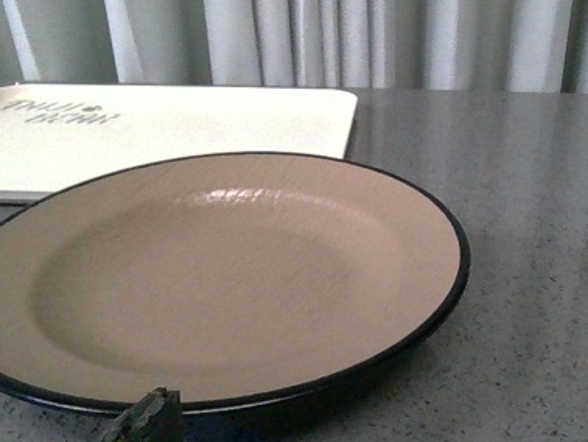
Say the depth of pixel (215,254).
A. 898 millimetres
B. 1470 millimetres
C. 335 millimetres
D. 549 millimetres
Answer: C
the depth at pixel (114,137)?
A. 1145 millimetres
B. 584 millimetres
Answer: B
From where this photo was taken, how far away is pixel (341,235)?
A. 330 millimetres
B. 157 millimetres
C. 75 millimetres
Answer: A
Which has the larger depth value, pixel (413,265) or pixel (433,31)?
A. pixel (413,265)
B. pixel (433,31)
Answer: B
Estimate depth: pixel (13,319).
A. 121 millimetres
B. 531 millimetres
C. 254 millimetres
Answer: C
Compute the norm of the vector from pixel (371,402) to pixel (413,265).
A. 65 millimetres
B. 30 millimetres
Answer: A
